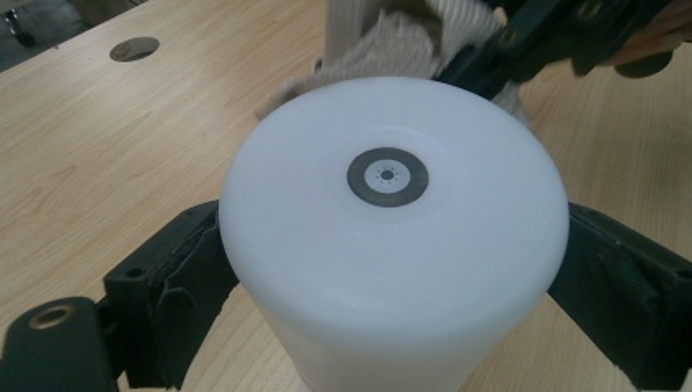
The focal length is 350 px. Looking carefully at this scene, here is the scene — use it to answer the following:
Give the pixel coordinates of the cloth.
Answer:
[384,44]

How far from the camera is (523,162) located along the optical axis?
2.85 inches

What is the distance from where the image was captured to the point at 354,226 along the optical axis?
0.210ft

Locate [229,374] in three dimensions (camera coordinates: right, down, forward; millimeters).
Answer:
(-55, 85, 167)

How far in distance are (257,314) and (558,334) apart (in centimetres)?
15.2

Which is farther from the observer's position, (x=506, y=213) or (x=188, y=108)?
(x=188, y=108)

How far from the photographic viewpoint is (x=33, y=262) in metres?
0.209

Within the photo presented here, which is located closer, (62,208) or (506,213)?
(506,213)

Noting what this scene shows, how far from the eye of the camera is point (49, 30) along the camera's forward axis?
1542 millimetres

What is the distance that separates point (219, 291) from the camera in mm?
80

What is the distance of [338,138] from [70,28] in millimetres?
2032

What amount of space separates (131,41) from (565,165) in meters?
0.424

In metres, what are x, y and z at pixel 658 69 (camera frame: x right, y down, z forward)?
(0.162, -0.065, 0.181)

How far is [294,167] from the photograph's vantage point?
7.4 cm

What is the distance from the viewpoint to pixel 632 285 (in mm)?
64

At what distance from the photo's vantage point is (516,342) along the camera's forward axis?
171 mm

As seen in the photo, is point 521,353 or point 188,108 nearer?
point 521,353

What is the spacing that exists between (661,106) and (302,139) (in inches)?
12.94
